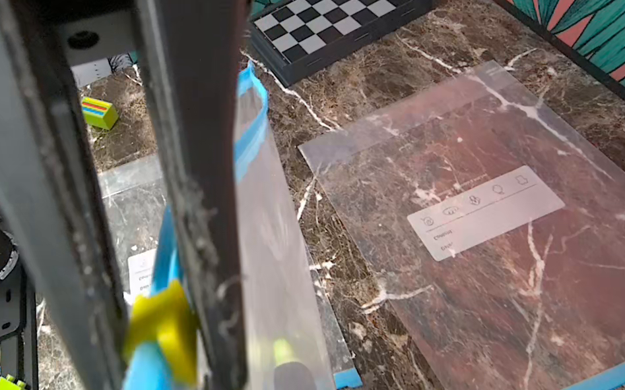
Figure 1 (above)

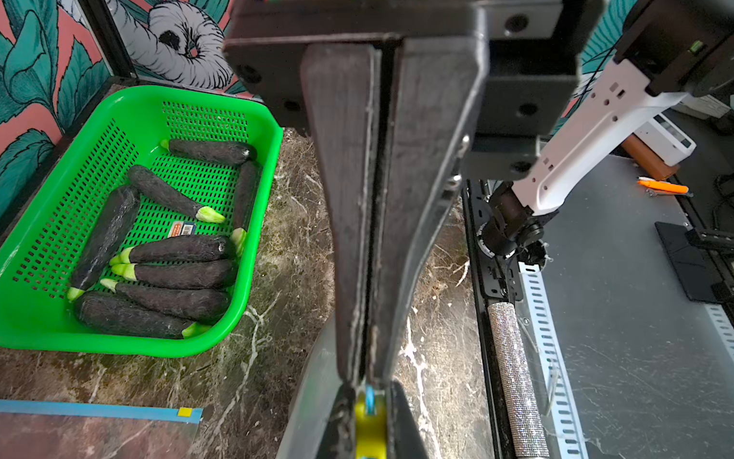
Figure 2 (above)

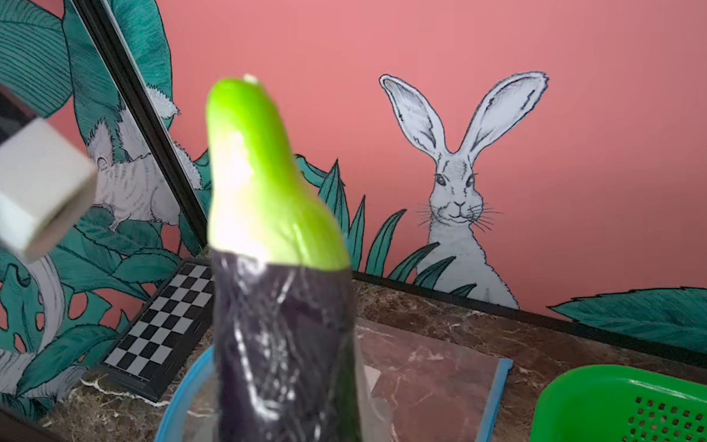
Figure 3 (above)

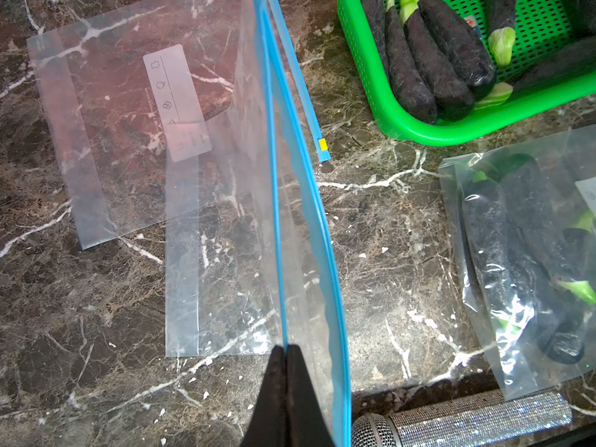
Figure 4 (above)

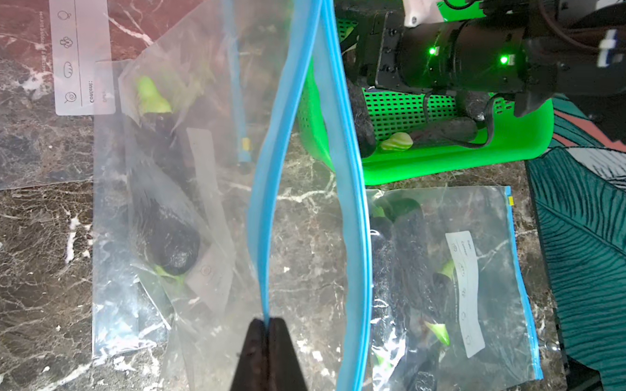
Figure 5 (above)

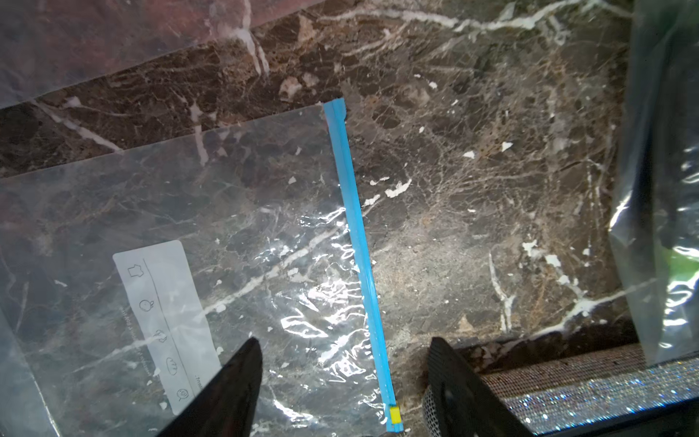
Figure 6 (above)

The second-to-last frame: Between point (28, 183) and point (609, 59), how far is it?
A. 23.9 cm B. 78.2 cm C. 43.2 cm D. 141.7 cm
C.

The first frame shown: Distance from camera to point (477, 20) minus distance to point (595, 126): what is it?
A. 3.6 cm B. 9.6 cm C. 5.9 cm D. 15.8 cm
B.

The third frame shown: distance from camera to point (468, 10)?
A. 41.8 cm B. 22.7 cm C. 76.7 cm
A.

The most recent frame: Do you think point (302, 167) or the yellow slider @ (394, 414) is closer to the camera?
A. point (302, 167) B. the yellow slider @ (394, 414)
A.

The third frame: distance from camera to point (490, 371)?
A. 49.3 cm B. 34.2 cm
A.

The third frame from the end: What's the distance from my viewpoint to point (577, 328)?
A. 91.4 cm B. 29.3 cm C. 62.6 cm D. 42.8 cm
B.

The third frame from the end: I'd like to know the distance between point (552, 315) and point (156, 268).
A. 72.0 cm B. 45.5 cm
B.

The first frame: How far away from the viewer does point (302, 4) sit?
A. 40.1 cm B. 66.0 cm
B.

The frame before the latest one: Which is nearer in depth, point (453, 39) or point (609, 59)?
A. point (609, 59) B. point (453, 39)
A.

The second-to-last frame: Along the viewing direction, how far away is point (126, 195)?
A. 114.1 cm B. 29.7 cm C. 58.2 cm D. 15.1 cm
B.

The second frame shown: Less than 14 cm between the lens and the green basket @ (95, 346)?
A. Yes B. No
B.

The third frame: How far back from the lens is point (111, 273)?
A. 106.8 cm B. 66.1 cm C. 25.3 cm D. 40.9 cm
B.

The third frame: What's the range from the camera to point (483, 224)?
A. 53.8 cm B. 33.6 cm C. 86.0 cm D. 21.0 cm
A.

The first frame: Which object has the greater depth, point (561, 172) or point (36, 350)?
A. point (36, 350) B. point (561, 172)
B.

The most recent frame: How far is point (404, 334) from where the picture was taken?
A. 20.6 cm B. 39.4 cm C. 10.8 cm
A.

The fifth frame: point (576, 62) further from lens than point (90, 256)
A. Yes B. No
B.

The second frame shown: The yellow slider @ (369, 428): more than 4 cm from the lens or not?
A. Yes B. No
A.

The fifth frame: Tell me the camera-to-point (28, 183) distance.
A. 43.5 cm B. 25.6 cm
B.

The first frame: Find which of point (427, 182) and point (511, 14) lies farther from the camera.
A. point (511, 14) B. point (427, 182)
A.

